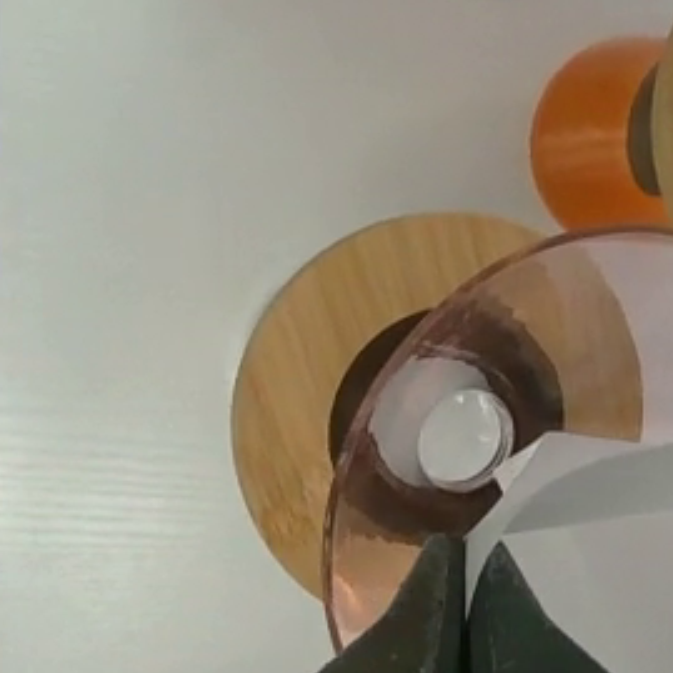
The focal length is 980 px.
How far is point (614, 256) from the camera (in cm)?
18.2
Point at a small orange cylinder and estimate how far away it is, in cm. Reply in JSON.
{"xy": [594, 113], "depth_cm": 36.8}
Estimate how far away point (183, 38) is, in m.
0.362
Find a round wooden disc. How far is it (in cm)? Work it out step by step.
Location: (389, 273)
Endpoints: (252, 517), (441, 213)
Size in the image = sqrt((441 - 252)^2 + (517 - 213)^2) = 358 px
Actual size: about 9.6 cm
Depth = focal length * actual size / size in the image = 980 * 9.6 / 358 = 26.3 cm
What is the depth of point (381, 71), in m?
0.387
